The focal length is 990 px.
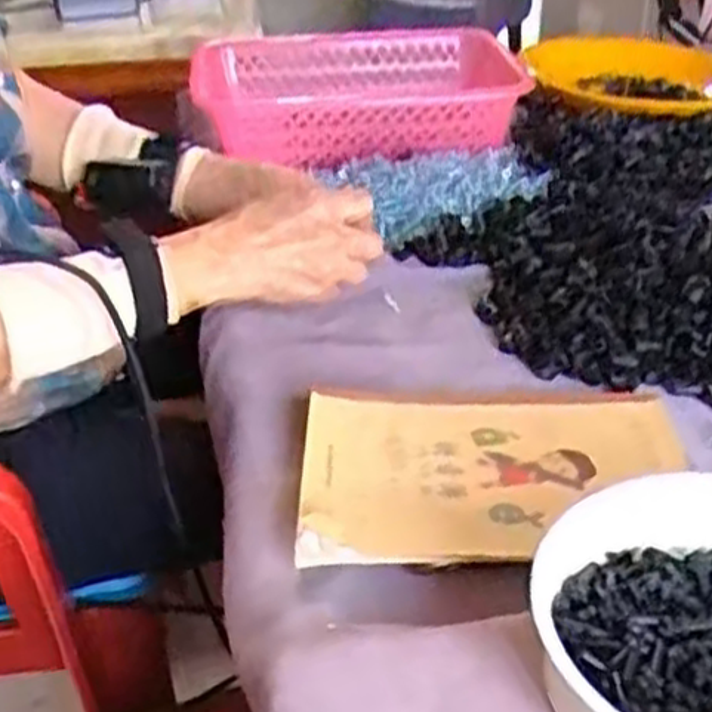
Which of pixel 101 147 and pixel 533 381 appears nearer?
pixel 533 381

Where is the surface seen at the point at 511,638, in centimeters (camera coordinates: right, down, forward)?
(6.7, 12.1, 41.5)

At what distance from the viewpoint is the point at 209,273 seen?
624mm

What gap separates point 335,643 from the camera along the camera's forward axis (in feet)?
1.380

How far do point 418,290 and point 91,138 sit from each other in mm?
274

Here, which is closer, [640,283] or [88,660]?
[640,283]

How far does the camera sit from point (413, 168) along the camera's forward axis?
840 millimetres

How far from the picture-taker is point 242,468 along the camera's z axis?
58.5 centimetres

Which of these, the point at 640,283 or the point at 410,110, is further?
the point at 410,110

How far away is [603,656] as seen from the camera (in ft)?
1.268

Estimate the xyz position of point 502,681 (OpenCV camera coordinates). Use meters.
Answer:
(0.060, 0.134, 0.397)

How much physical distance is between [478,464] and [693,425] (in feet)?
0.438

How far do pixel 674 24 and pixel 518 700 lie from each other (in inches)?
48.61

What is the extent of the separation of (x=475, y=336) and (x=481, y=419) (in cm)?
10.4

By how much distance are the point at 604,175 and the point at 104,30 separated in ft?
2.855

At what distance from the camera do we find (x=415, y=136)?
871 mm

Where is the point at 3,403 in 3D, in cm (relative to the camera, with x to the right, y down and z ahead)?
(-23.8, 3.3, 67.9)

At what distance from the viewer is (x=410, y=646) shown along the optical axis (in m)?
0.415

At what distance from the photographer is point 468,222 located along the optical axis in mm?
766

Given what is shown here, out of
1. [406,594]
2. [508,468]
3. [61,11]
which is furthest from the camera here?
[61,11]

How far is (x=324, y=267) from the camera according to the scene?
651mm

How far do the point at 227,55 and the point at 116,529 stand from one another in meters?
0.449

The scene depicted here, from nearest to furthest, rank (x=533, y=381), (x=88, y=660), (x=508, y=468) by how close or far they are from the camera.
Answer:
(x=508, y=468) → (x=533, y=381) → (x=88, y=660)
